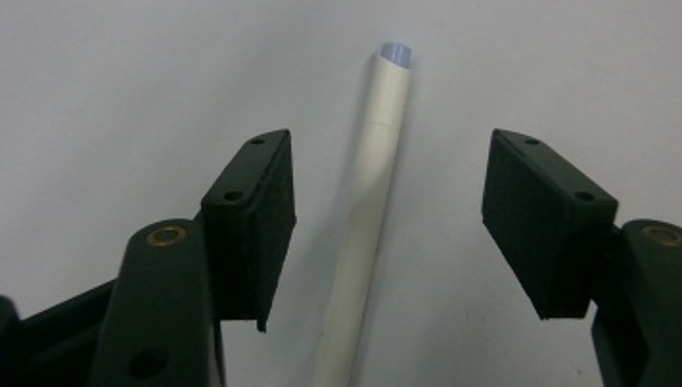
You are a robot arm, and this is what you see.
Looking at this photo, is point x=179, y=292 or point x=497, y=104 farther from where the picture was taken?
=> point x=497, y=104
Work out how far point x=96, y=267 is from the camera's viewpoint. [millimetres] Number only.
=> 155
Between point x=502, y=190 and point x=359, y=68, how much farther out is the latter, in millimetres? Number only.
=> 51
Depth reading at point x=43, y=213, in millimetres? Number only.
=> 157
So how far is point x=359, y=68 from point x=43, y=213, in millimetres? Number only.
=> 127
